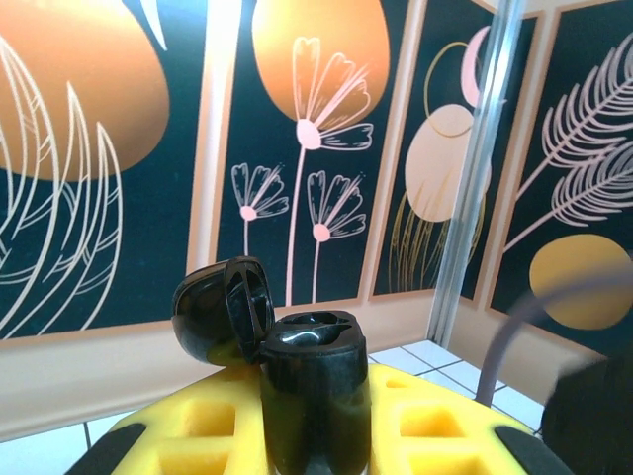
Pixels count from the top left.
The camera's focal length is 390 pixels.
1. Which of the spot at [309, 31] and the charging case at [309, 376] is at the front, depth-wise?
The charging case at [309, 376]
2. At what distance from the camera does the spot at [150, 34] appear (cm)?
About 47.0 cm
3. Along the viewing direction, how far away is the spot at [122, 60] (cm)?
About 46.0 cm
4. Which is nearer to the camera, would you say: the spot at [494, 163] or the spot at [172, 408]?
The spot at [172, 408]
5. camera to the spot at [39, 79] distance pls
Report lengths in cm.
About 42.2 cm
